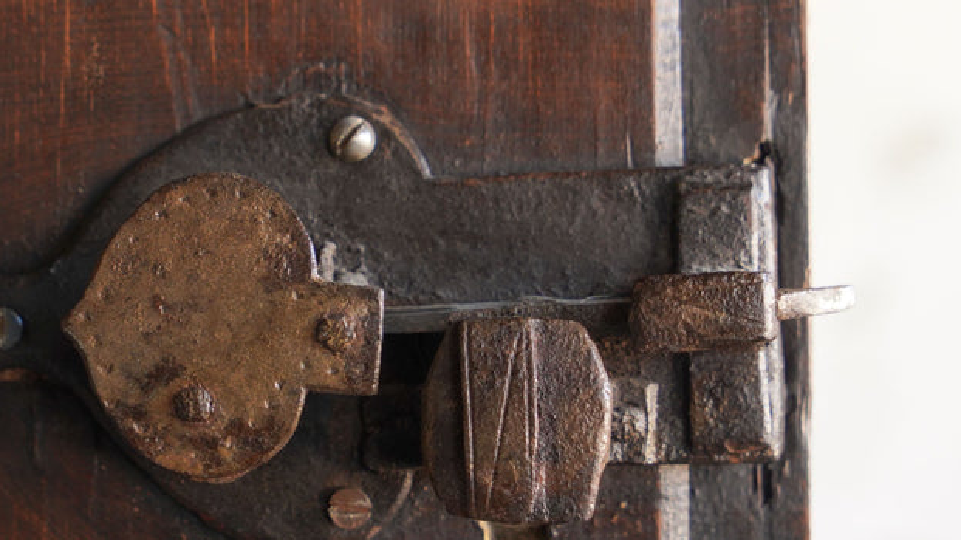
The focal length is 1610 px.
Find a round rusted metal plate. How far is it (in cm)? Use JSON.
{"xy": [217, 325], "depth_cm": 32.9}
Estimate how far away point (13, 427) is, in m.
0.362
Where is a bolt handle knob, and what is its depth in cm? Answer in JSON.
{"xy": [519, 420], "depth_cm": 31.4}
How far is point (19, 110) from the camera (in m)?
0.359
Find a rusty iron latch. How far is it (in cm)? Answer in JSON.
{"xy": [403, 322], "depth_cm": 33.2}
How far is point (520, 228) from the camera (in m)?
0.342
